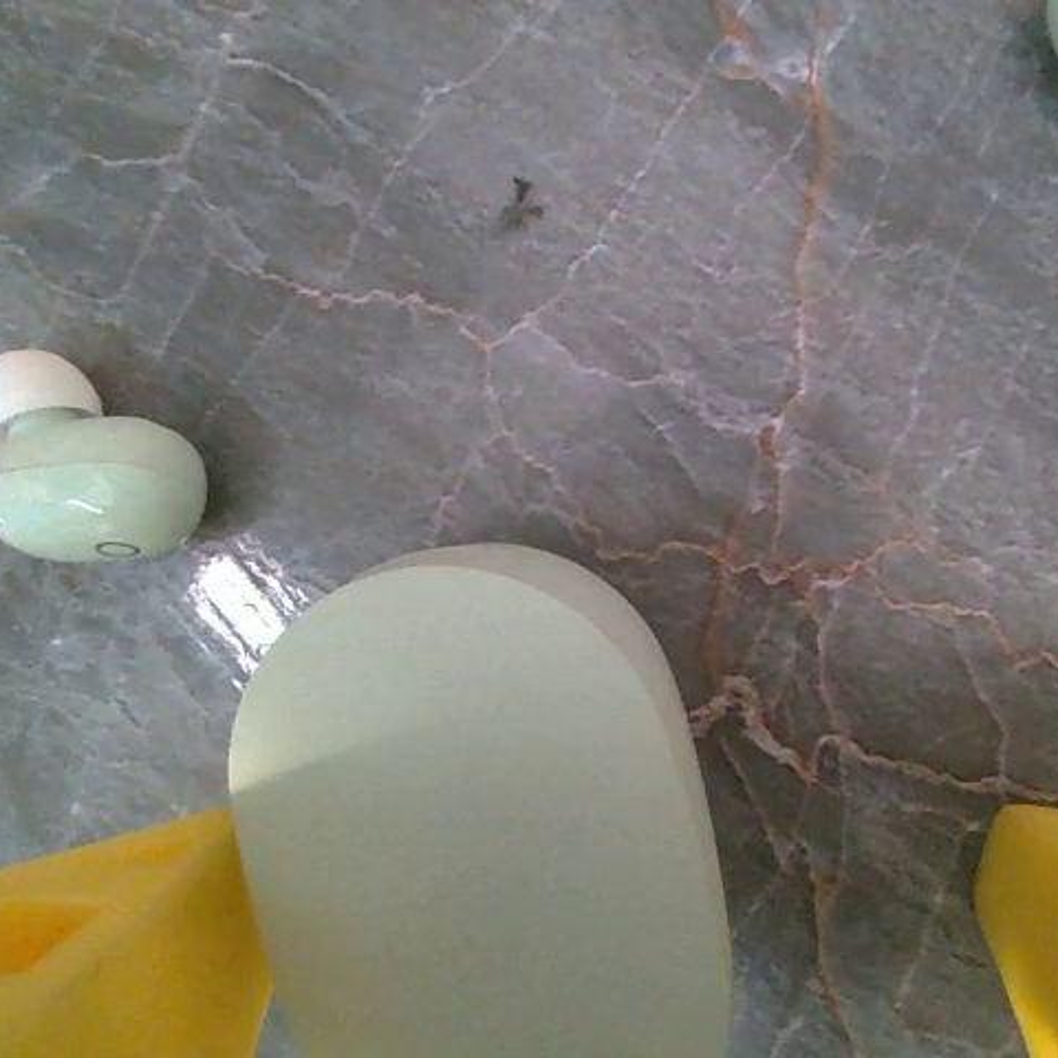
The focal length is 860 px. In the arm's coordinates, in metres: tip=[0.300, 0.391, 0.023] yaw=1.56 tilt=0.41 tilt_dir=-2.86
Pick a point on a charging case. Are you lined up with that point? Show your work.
Charging case: at (474, 816)
Spot straight below the gripper: (640, 845)
Offset right in the picture ≈ -0.011 m
Offset up in the picture ≈ 0.012 m
Picture right, in the arm's axes = (cos(yaw), sin(yaw)) = (cos(1.56), sin(1.56)) = (0.011, 1.000)
Picture up, in the arm's axes = (-sin(yaw), cos(yaw)) = (-1.000, 0.011)
Move = offset right · picture right + offset up · picture up = -0.011 · (0.011, 1.000) + 0.012 · (-1.000, 0.011) = (-0.012, -0.011) m
Goal = tip + move = (0.300, 0.391) + (-0.012, -0.011) = (0.288, 0.380) m
Distance to move = √((-0.012)² + (-0.011)²) = 0.016 m
Lined up (within 0.02 m)? 0.016 < 0.02, so yes
